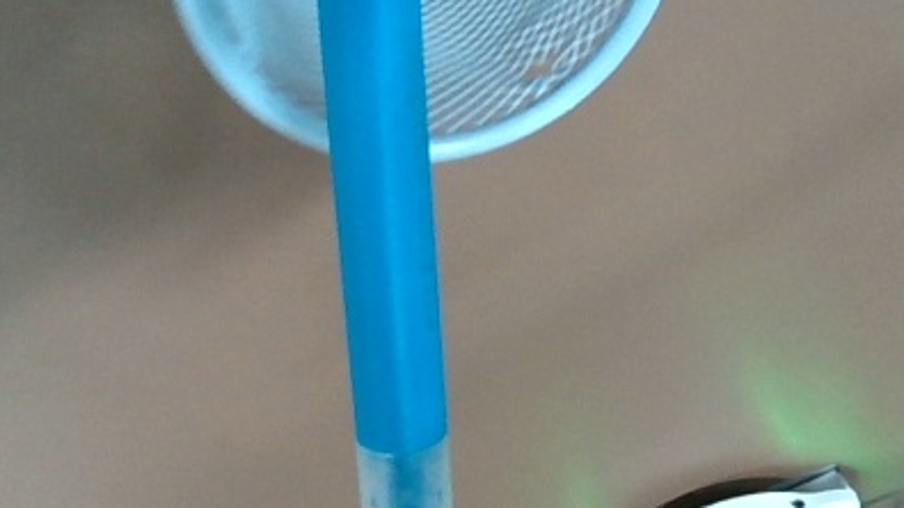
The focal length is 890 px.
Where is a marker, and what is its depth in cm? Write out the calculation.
Pixel: (378, 207)
Edge pixels: (337, 223), (433, 217)
Size in the image = sqrt((433 - 337)^2 + (223 - 217)^2) = 96 px
Real size ≈ 1.4 cm
Depth = focal length * real size / size in the image = 890 * 1.4 / 96 = 13.0 cm
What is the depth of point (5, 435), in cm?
38.1
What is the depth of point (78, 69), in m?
0.260
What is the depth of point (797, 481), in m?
0.568
